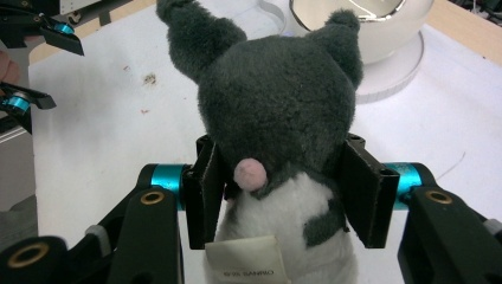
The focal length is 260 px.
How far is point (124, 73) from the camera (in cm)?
36.3
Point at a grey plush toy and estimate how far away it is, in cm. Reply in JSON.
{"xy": [277, 82], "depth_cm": 8.2}
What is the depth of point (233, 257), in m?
0.075
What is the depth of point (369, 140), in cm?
25.1
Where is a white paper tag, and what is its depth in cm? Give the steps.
Location: (244, 259)
Endpoints: (212, 267), (282, 259)
Size in pixels = √((282 − 212)² + (267 − 259)²) = 70 px
Real size ≈ 2.1 cm
Distance from the camera = focal length × real size ÷ size in pixels = 260 × 2.1 ÷ 70 = 7.8 cm
